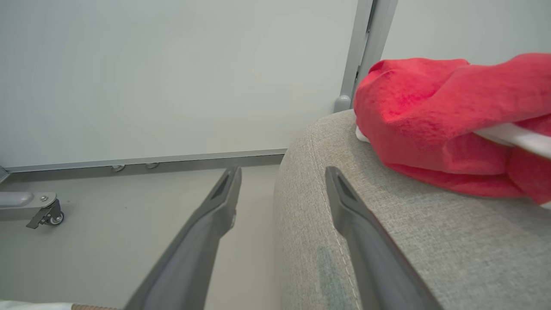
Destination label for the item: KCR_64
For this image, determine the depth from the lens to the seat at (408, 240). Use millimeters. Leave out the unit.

127

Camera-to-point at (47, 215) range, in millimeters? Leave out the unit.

471

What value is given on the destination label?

KCR_64

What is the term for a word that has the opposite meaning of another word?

An antonym

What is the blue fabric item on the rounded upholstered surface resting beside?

The fabric item is red rather than blue, and it rests near a pale panel with a grey frame.

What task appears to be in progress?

The gripper appears to be approaching a soft fabric item, possibly to pick it up.

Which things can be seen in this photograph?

The view contains two gripper fingers, a rounded upholstered surface, a fabric item, pale panels with grey frames, a castor and the floor.

